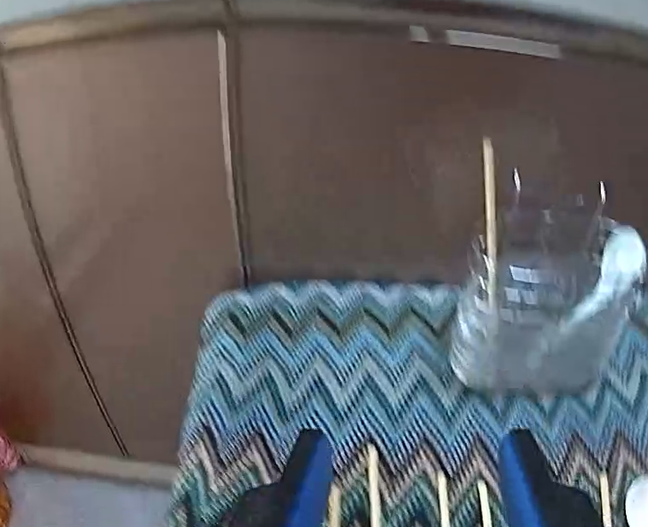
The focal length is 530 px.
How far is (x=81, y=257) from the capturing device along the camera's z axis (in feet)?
1.869

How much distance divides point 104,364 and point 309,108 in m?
0.452

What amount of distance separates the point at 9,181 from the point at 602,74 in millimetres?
618

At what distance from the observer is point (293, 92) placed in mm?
446

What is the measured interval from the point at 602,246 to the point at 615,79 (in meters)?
0.163

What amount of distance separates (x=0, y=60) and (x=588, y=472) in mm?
664

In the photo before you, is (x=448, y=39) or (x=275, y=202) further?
(x=275, y=202)

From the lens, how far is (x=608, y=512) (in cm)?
31.4

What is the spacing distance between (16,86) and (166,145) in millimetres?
185

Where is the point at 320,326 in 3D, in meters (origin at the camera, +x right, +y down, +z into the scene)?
(-0.004, 0.059, 0.498)

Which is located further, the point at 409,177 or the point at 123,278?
the point at 123,278

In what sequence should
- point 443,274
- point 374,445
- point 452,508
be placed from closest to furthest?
point 452,508
point 374,445
point 443,274

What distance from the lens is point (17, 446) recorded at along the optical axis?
32.96 inches

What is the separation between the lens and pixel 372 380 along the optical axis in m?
0.440

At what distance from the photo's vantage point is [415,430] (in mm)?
393

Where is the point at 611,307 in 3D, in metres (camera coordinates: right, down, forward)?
(0.222, 0.032, 0.364)

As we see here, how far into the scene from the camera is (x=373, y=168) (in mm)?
482

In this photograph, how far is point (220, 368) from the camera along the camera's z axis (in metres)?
0.447

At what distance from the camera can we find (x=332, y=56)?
424 mm

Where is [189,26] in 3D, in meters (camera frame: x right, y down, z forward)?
(-0.124, -0.205, 0.417)

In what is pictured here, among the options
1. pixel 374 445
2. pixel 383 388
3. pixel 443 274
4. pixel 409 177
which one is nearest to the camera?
pixel 374 445

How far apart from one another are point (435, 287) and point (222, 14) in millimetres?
342

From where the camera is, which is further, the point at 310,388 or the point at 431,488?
the point at 310,388
